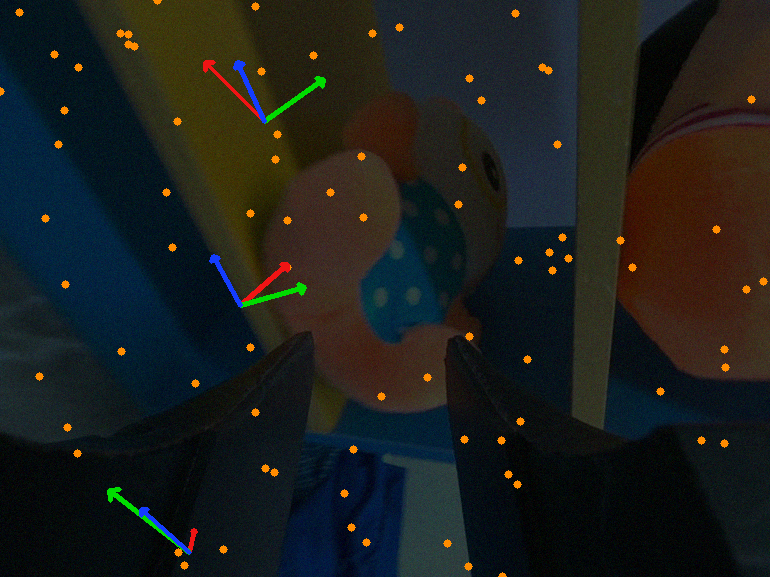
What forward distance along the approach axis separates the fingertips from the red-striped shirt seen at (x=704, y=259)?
That'd be 1.4 cm.
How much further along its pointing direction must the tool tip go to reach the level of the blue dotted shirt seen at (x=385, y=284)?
3.5 cm or so.
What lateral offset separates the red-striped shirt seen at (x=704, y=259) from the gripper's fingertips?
Something like 9.7 cm to the right.
